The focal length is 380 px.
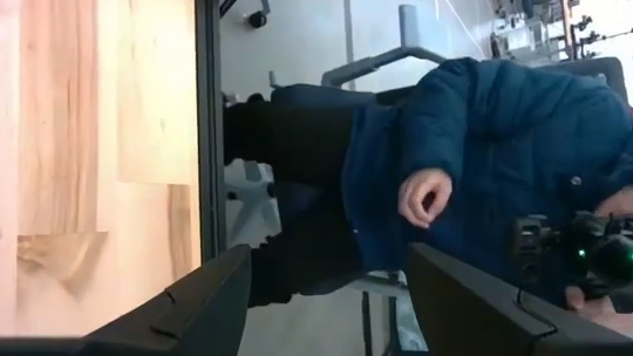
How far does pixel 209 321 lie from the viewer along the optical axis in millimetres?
68

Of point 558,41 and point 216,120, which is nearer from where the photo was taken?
point 216,120

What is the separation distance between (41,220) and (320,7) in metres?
1.620

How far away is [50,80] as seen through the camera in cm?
16.9

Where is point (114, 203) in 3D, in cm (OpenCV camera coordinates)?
(-10.3, 1.3, 18.6)

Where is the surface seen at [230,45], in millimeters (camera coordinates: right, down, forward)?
(-269, -412, 1177)

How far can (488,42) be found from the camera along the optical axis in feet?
10.992

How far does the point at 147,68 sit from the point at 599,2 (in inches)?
145.19

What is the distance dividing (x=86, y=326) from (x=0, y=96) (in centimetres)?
10.8

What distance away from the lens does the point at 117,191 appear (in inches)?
7.44

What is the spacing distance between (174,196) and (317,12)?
153.2 centimetres

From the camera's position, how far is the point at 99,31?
190mm

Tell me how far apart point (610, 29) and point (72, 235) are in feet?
12.270

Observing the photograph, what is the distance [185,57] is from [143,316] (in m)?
0.203

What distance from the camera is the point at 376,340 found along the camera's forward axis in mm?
1907

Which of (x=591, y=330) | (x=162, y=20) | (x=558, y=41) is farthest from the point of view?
(x=558, y=41)

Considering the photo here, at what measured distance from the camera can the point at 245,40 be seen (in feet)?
4.038

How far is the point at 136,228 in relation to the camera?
195 mm

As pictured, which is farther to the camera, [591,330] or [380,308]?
[380,308]

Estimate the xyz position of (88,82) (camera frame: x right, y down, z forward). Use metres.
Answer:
(-0.113, -0.047, 0.183)

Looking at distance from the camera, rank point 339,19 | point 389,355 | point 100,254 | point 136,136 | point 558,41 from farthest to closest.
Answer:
point 558,41
point 389,355
point 339,19
point 136,136
point 100,254

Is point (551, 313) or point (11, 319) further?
point (11, 319)

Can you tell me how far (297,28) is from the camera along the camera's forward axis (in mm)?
1459
